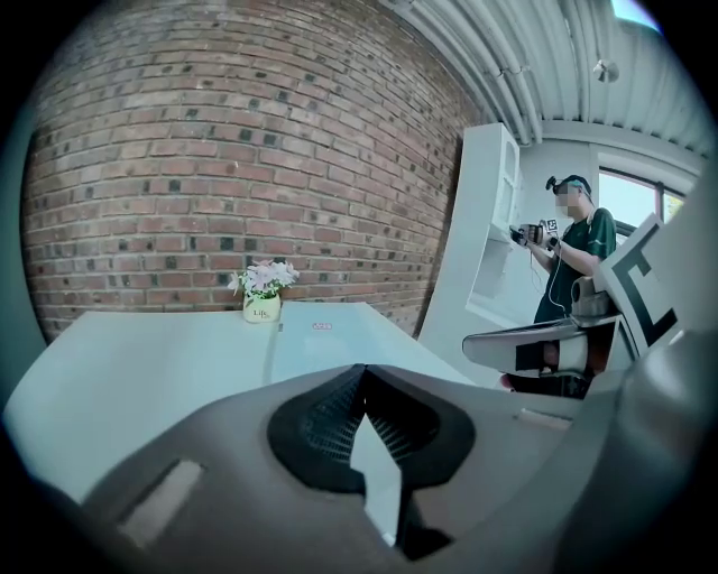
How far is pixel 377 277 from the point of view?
848 millimetres

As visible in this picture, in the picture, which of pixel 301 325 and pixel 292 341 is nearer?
pixel 292 341

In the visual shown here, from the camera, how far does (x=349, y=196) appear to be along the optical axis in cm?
62.6

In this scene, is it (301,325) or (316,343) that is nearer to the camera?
(316,343)

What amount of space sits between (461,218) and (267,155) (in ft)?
3.336

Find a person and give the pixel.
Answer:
[573, 259]

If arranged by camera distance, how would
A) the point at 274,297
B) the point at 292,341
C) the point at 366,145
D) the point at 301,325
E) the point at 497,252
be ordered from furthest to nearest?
1. the point at 497,252
2. the point at 366,145
3. the point at 274,297
4. the point at 301,325
5. the point at 292,341

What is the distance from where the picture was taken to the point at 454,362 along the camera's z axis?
95.1 centimetres

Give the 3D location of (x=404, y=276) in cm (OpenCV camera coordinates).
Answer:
(25.5, -4.4, 96.5)

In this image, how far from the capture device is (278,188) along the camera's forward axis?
1.582 ft

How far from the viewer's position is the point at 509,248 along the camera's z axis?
117.5 centimetres

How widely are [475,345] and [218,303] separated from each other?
692 mm

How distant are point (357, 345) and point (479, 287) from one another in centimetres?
153.4

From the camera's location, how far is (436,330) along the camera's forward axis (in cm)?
105.7

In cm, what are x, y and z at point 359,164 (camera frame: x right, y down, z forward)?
(-0.4, -48.1, 59.6)

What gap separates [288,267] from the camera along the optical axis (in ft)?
1.714

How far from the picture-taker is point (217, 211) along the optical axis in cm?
40.2

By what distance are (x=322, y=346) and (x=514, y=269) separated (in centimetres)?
191.1
